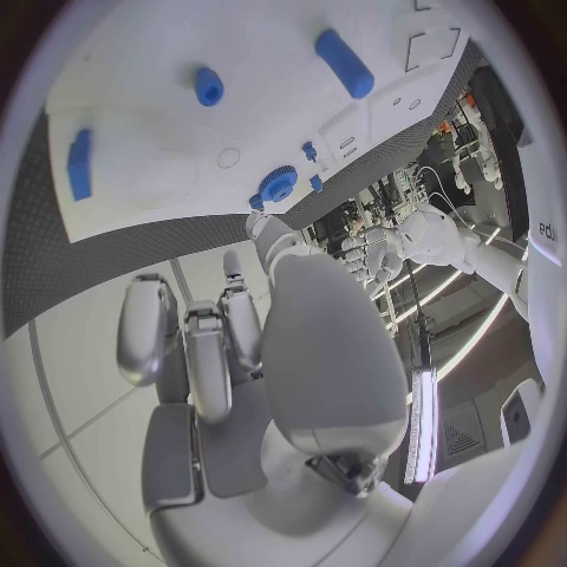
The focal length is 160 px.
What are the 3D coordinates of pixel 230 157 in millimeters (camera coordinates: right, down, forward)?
(-48, -101, 136)

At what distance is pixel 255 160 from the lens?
0.160 m

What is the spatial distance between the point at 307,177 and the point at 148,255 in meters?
0.301

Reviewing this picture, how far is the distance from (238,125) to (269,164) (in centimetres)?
8.2

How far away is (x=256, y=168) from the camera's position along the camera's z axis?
176 millimetres

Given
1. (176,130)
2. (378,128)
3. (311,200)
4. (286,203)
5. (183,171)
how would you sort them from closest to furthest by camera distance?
(176,130), (183,171), (378,128), (286,203), (311,200)

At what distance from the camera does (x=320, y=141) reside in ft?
0.583

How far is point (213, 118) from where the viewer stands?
0.281ft

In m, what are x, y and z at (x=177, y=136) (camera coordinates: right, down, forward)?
(-0.072, -0.084, 0.082)

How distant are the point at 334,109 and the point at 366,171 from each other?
1.120 feet

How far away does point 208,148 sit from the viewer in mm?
110

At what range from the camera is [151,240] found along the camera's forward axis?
0.601 ft

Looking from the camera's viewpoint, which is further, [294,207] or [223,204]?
[294,207]

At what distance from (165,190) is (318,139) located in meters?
0.186

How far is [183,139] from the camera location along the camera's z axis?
88 mm

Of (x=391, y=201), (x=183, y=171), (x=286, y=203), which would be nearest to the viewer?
(x=183, y=171)

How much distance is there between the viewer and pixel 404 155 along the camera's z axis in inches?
13.95

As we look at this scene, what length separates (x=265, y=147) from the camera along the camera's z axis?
0.482 feet

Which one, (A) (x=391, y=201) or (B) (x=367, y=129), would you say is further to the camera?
(A) (x=391, y=201)

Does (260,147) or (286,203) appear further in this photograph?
(286,203)

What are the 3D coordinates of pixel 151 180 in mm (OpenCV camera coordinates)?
(-108, -71, 99)

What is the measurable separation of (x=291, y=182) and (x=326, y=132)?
0.082 meters

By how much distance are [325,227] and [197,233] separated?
2.009 meters
